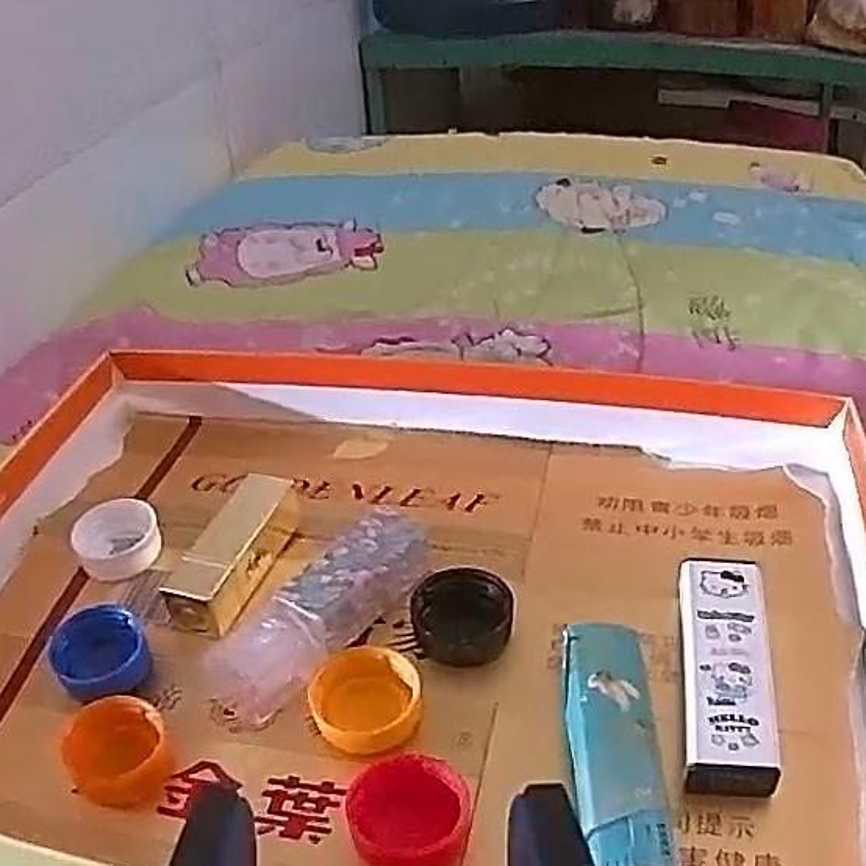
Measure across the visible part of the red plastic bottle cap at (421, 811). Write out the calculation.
Physical size ≈ 3.1 cm
Opposite edges: (351, 835), (471, 795)
Apparent size = sqrt((471 - 351)^2 + (835 - 795)^2) = 126 px
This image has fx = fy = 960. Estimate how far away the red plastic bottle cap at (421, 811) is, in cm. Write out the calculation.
Depth = focal length * physical size / apparent size = 960 * 3.1 / 126 = 23.6 cm
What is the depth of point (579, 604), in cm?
29.4
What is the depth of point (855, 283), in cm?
48.1
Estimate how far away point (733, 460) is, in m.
0.34
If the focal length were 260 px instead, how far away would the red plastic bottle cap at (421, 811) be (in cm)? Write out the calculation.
Depth = focal length * physical size / apparent size = 260 * 3.1 / 126 = 6.4 cm
